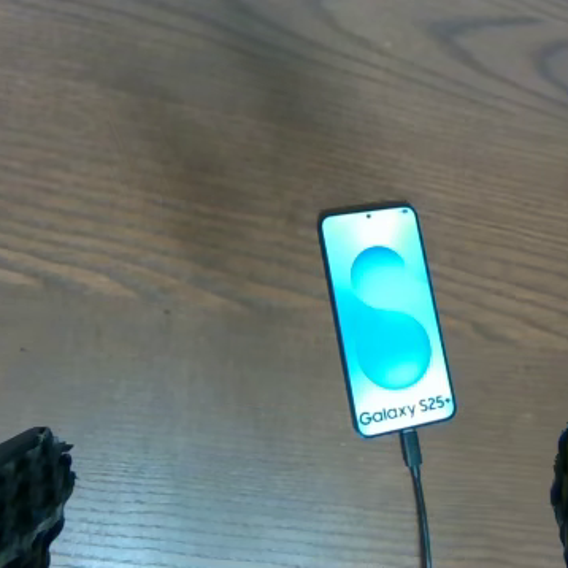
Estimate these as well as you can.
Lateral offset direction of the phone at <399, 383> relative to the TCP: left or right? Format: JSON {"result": "right"}
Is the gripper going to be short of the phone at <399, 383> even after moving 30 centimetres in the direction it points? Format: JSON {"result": false}
